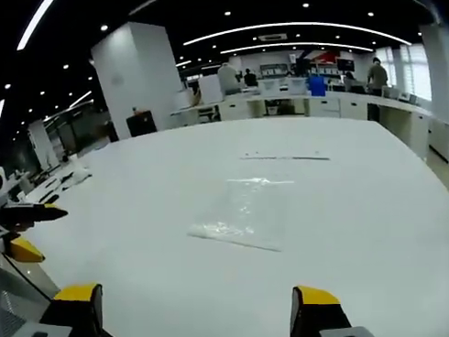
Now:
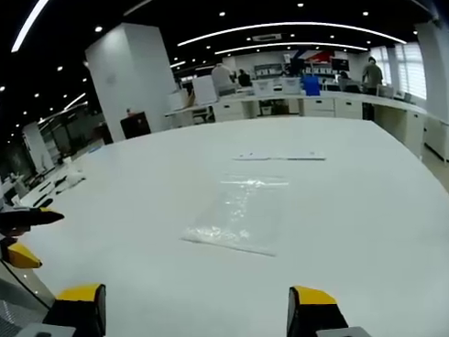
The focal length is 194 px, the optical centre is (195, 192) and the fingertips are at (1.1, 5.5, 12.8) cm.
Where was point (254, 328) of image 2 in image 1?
[258, 323]
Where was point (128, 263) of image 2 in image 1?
[133, 257]
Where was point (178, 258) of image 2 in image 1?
[183, 253]
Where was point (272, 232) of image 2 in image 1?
[277, 228]
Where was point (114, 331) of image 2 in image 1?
[117, 326]
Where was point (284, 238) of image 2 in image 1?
[289, 235]
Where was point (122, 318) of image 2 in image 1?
[125, 312]
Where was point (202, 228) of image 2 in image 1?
[208, 224]
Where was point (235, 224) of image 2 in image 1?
[241, 221]
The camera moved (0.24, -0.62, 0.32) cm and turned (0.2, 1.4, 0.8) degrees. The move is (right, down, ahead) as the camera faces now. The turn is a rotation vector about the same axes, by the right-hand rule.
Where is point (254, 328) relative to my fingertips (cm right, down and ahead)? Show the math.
Match in image 1: (258, 323)
Lens distortion: too large to triangulate
Estimated depth ~ 18.0 cm
Right of the camera ~ 7.0 cm
Down from the camera ~ 16.1 cm
From the fingertips = (right, down, depth) - fingertips = (7.0, 16.1, 18.0) - (1.1, 5.5, 12.8) = (5.9, 10.6, 5.2) cm
Between the fingers? no
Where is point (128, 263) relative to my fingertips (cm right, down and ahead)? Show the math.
Match in image 1: (133, 257)
Lens distortion: too large to triangulate
Estimated depth ~ 32.5 cm
Right of the camera ~ -12.3 cm
Down from the camera ~ 13.0 cm
From the fingertips = (right, down, depth) - fingertips = (-12.3, 13.0, 32.5) - (1.1, 5.5, 12.8) = (-13.4, 7.5, 19.7) cm
Between the fingers? no
